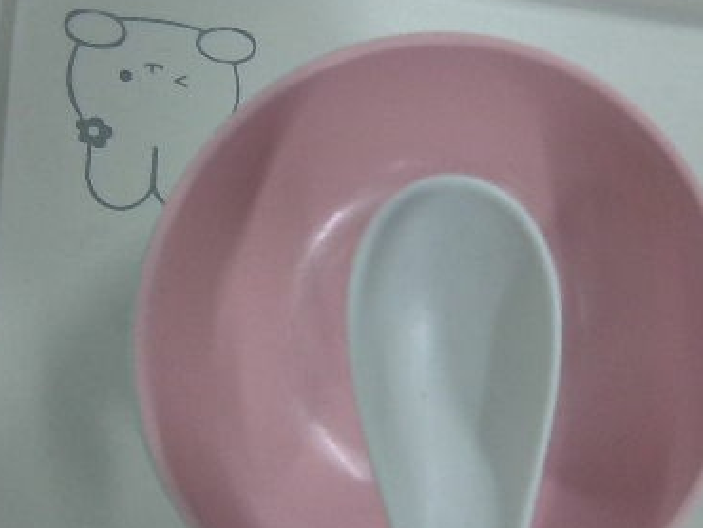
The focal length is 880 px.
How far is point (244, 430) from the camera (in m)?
0.217
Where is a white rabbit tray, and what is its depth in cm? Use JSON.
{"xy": [46, 527], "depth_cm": 26.0}
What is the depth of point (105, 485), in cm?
26.6
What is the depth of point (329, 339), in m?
0.245
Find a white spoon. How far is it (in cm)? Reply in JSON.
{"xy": [451, 289], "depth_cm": 16.8}
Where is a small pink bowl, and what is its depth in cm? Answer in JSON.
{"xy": [244, 386], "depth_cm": 22.2}
